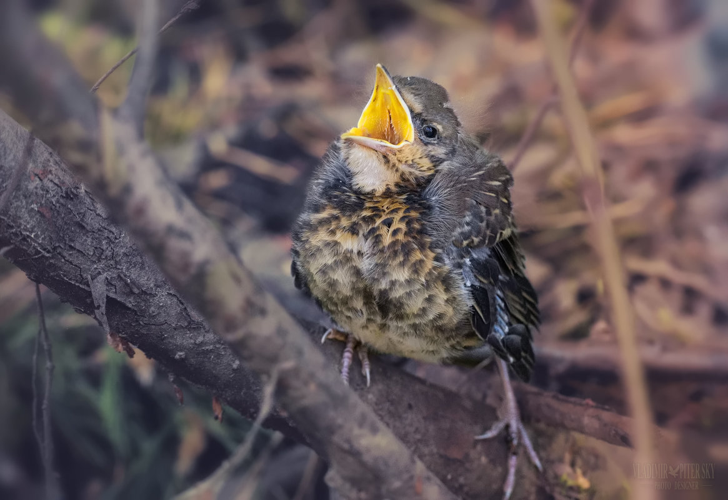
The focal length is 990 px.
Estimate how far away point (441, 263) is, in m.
0.441
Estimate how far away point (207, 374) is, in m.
0.416
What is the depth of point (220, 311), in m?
0.323
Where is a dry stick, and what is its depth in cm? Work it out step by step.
Location: (247, 313)
Opposite edges: (101, 113), (403, 498)
Apparent size = √((403 - 101)² + (498 - 113)²) = 489 px
Real size ≈ 16.0 cm
Distance = focal length · real size / apparent size = 990 · 16.0 / 489 = 32.4 cm
